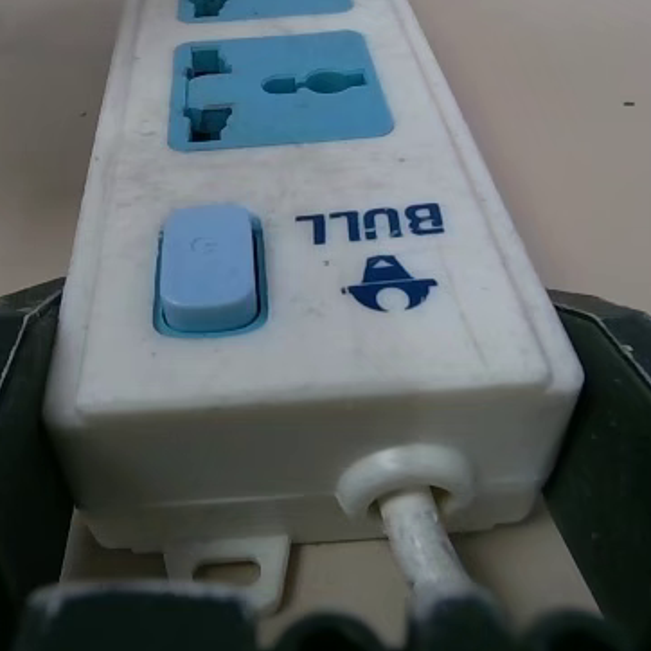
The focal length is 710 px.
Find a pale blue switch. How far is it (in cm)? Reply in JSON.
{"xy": [207, 274], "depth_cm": 7.8}
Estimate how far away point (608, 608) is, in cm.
7.0
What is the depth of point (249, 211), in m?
0.09
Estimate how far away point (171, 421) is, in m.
0.07
